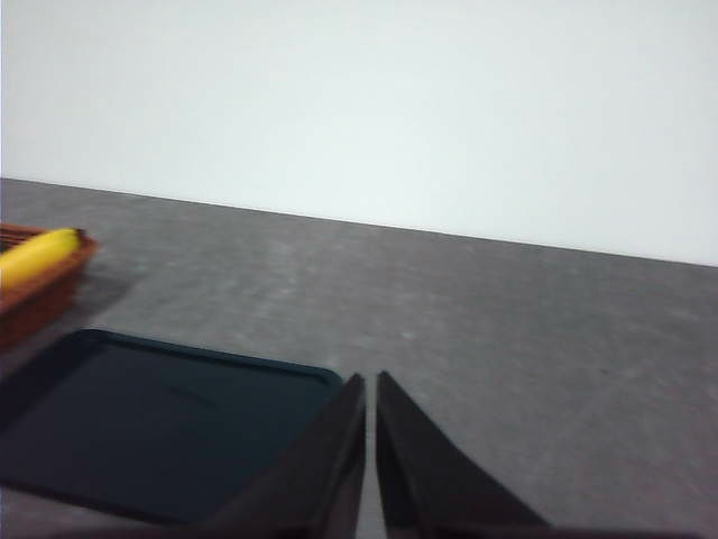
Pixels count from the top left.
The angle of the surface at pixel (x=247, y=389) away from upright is 89°.
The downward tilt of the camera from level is 28°.
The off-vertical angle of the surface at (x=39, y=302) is 20°.
